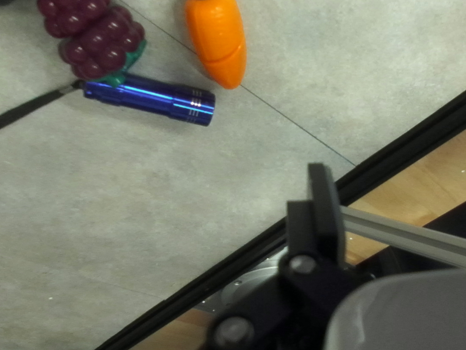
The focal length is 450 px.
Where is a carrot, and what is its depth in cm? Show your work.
Position in the image: (217, 34)
Opposite edges: (189, 34), (242, 21)
Span in pixels = √((242 − 189)² + (34 − 21)²) = 55 px
Physical span ≈ 3.3 cm
Depth = focal length × physical span / span in pixels = 450 × 3.3 / 55 = 27.0 cm
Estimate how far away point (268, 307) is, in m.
0.101
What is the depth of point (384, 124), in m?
0.390
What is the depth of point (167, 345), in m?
0.647
